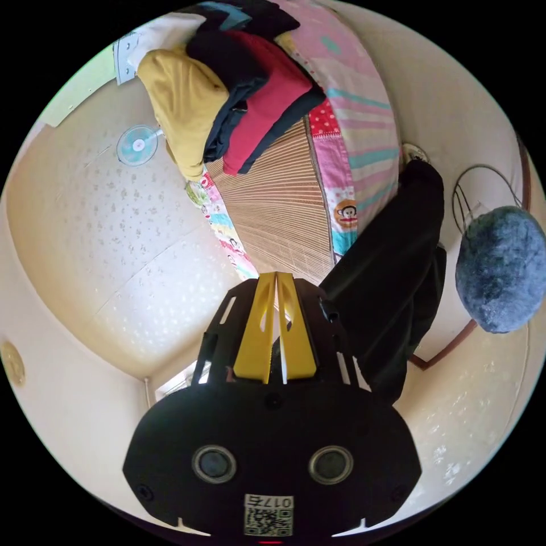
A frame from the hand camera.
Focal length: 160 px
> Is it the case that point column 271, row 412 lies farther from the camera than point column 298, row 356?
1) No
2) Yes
1)
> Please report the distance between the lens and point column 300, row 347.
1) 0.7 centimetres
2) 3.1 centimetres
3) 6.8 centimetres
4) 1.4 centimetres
3)
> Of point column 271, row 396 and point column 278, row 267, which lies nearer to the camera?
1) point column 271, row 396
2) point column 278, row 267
1)
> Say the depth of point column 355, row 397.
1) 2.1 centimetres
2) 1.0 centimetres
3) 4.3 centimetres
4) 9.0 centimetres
3)
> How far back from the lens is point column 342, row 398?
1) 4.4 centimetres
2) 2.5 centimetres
1)
